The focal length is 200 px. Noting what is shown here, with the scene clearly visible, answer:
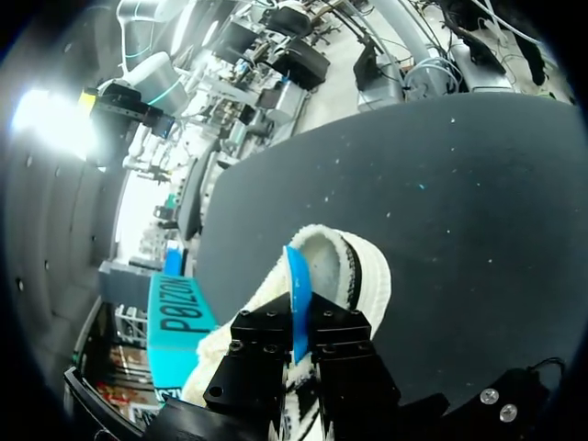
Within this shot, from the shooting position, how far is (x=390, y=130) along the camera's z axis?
0.497 ft

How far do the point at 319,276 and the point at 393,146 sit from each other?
0.127m

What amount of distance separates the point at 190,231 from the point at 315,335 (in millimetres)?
1240

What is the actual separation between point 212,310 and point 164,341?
0.168m

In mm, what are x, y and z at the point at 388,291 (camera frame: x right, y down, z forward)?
(62, 46, 120)

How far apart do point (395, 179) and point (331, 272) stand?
0.090 m

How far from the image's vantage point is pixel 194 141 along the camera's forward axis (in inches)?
128.24

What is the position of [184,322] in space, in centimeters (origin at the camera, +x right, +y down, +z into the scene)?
(-23.2, 19.4, 30.7)

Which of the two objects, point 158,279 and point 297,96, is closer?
point 158,279

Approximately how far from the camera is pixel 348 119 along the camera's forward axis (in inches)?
7.79

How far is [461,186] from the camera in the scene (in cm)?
9.7

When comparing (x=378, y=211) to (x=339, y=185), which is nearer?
(x=378, y=211)

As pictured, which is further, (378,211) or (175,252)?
(175,252)

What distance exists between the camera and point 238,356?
62 mm

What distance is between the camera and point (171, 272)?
1154mm

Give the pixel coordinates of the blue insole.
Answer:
(297,275)

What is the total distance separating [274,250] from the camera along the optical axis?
0.818 ft

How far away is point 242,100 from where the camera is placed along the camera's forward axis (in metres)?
1.702
